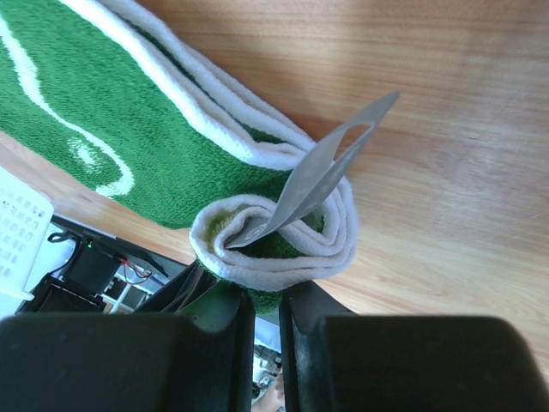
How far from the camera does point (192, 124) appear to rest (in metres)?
0.095

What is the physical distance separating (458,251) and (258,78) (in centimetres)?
9.9

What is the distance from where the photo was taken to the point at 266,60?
0.289 feet

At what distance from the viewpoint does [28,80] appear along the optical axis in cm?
11.9

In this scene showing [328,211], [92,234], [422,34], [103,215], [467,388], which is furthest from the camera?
[92,234]

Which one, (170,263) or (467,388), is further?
(170,263)

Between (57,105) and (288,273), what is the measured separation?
0.108m

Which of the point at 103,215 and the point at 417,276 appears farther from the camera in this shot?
the point at 103,215

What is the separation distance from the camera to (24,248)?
35.4cm

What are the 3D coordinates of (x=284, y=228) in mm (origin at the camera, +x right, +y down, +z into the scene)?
(4, 7, 103)

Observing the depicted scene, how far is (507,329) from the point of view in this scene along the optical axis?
0.032 meters

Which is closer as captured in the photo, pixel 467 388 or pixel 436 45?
pixel 467 388

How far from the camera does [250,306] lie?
0.259 feet

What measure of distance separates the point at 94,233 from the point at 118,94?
41.2 centimetres

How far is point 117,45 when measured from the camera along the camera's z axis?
89mm

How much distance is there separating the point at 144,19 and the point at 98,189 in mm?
113

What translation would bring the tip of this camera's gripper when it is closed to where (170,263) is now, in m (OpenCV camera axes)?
(-0.125, 0.054, 0.268)

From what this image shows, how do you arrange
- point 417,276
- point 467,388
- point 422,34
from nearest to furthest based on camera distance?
point 467,388, point 422,34, point 417,276

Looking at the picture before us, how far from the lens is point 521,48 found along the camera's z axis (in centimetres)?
6.1

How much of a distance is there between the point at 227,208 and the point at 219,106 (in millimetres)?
32

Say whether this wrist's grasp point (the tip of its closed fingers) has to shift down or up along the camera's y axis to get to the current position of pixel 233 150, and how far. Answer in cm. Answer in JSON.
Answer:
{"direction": "up", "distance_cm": 3.6}

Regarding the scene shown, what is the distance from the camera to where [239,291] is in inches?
3.57

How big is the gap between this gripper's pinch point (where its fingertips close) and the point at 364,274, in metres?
0.069

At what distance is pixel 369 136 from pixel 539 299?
4.23 inches

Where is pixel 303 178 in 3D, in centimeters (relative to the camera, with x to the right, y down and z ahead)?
(0.9, -0.8, 9.7)

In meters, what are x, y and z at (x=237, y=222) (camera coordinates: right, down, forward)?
(-0.011, 0.006, 0.105)

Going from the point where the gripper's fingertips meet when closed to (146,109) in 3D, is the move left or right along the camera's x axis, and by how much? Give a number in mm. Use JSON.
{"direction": "left", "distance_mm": 39}
